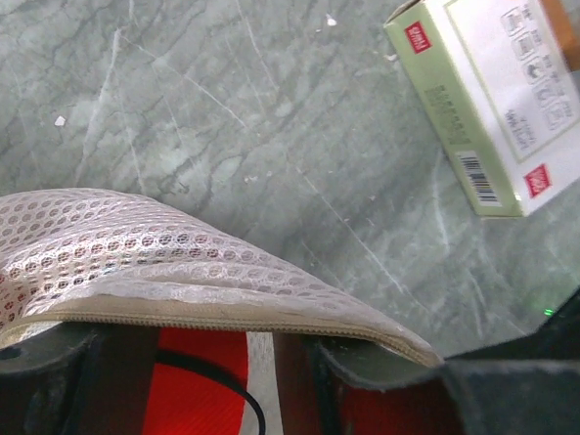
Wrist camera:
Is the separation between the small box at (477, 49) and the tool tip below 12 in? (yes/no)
Yes
